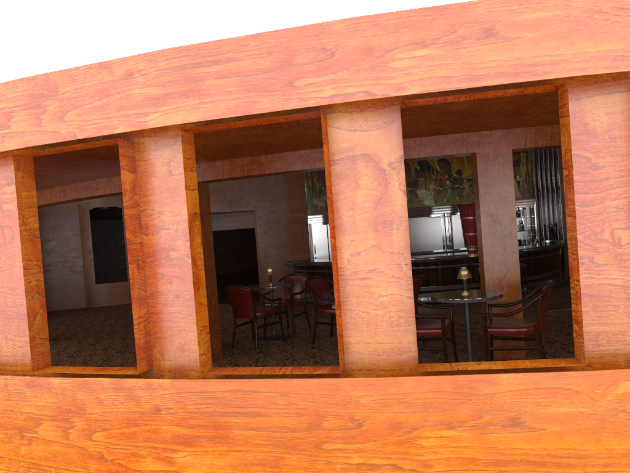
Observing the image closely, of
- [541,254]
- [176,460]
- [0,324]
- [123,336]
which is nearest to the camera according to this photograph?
[176,460]

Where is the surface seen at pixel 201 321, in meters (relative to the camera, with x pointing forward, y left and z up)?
(3.26, 0.68, -0.46)

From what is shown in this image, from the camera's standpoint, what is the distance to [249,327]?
8.32 m

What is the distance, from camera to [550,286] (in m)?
4.60

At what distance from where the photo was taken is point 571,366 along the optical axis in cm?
295

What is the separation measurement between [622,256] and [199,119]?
242cm

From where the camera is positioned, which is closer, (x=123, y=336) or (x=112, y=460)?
(x=112, y=460)

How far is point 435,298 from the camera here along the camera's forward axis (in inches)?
193

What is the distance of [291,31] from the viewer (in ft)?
9.60

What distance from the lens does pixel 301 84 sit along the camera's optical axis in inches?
115

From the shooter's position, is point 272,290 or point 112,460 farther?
point 272,290

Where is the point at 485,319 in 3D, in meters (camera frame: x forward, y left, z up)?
(4.73, -1.48, -0.66)

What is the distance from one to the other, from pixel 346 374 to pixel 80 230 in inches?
444

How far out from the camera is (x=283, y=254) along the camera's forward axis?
1447 cm

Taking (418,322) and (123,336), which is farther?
(123,336)

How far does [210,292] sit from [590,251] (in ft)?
14.2

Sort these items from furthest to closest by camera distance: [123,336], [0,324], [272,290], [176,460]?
[123,336]
[272,290]
[0,324]
[176,460]

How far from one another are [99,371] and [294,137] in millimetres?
2555

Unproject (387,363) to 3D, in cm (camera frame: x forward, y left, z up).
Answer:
(311, -41, -68)

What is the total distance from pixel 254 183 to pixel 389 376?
38.4 feet

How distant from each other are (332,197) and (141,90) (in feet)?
4.17

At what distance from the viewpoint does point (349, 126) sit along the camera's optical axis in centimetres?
310

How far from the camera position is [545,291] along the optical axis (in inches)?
180
